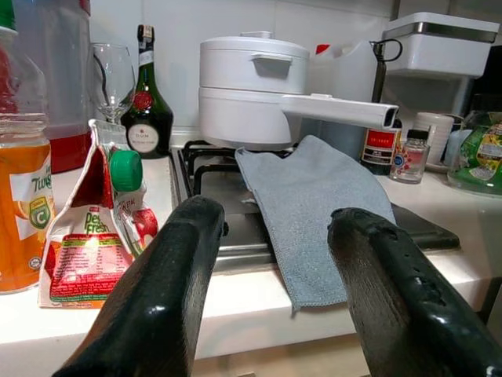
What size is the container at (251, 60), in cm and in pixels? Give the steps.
True size ≈ 17.4 cm
Endpoints: (200, 57), (306, 65)
Size in the image = sqrt((306 - 200)^2 + (65 - 57)^2) = 106 px
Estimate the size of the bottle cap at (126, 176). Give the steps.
True size ≈ 2.6 cm
Endpoints: (126, 151), (126, 191)
Size in the image = 191 - 151 = 40 px
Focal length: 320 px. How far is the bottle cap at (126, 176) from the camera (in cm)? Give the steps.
Depth = focal length * true size / size in the image = 320 * 2.6 / 40 = 20.8 cm
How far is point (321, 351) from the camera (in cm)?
26.1
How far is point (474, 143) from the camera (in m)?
0.54
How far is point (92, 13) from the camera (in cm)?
60.4
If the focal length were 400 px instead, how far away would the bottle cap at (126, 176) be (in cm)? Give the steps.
Depth = focal length * true size / size in the image = 400 * 2.6 / 40 = 26.0 cm
